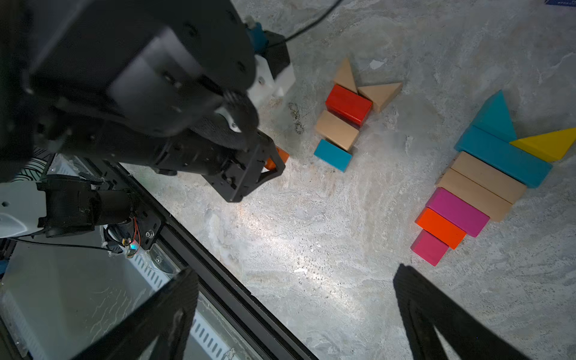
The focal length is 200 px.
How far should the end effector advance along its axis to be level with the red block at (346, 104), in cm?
24.3 centimeters
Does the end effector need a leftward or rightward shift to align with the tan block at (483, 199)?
right
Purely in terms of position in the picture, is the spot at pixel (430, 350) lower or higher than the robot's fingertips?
lower
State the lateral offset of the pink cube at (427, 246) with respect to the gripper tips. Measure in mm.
170 millimeters to the right
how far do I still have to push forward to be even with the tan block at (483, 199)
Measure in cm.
15.0 centimeters
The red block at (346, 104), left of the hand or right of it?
right
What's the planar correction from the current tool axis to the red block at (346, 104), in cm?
7.5 centimeters to the right; 4.6 centimeters up
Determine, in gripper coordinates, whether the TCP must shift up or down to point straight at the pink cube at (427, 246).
down
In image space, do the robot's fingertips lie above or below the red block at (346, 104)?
below
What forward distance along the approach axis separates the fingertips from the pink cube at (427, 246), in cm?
13.5 centimeters
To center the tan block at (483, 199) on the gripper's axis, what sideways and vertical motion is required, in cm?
23.1 centimeters to the right; 4.5 centimeters down
